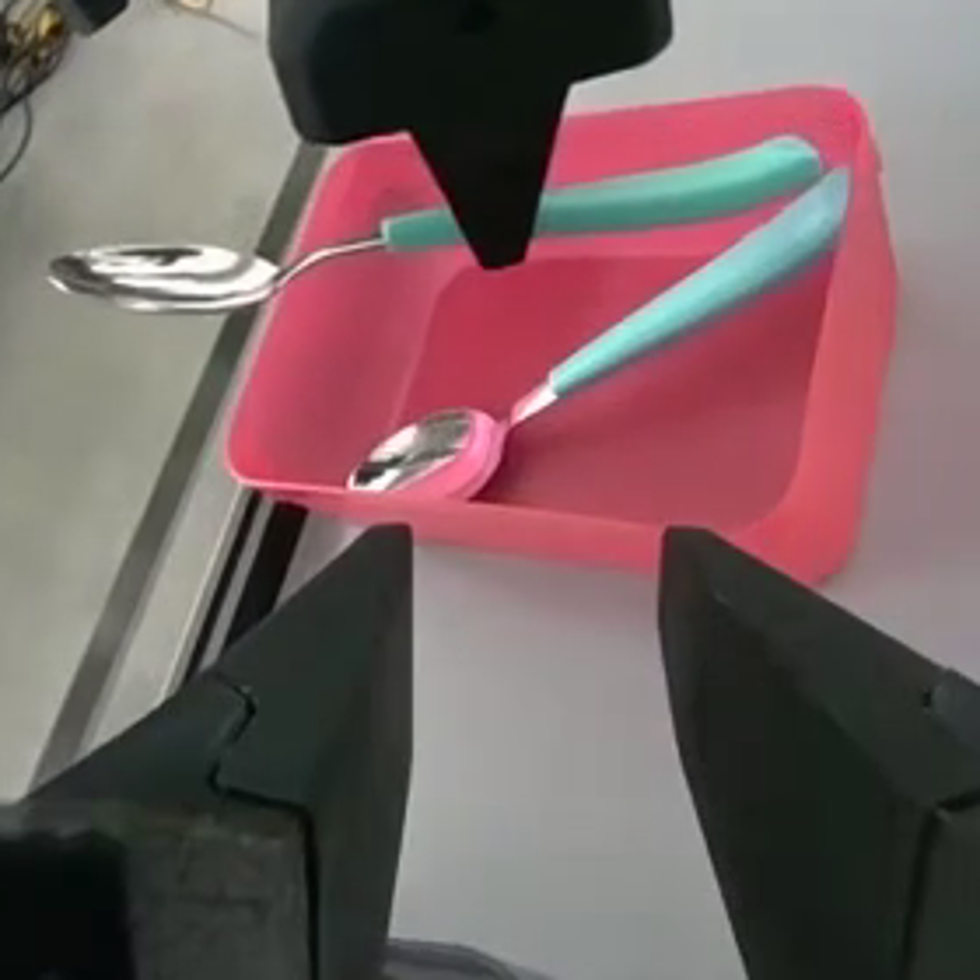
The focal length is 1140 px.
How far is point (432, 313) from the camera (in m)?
0.427
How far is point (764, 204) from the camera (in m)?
0.342
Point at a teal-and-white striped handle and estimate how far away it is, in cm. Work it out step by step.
Location: (782, 246)
Edge pixels: (568, 395), (849, 197)
Span in the image = sqrt((849 - 568)^2 + (395 - 197)^2) = 344 px
True span: about 10.2 cm
Depth = focal length * true span / span in the image = 1140 * 10.2 / 344 = 33.8 cm
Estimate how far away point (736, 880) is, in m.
0.085
